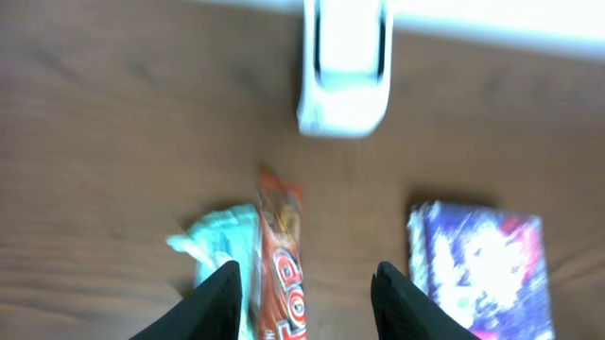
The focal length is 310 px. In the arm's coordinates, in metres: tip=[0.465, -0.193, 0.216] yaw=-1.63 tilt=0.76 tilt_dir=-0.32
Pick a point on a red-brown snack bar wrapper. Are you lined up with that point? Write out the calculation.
Red-brown snack bar wrapper: at (282, 321)
Where the gripper would land, going straight down: (252, 263)
Offset right in the image ≈ 0.027 m
Offset up in the image ≈ -0.047 m
Image right, in the arm's axes = (cos(yaw), sin(yaw)) = (cos(-1.63), sin(-1.63)) = (-0.059, -0.998)
Image up, in the arm's axes = (-sin(yaw), cos(yaw)) = (0.998, -0.059)
Move = offset right · image right + offset up · image up = 0.027 · (-0.059, -0.998) + (-0.047) · (0.998, -0.059) = (-0.048, -0.024) m
Target = tip + move = (0.465, -0.193) + (-0.048, -0.024) = (0.417, -0.217) m
Length of the move = √((-0.048)² + (-0.024)²) = 0.054 m
Lined up (within 0.02 m)? 0.054 ≥ 0.02, so no
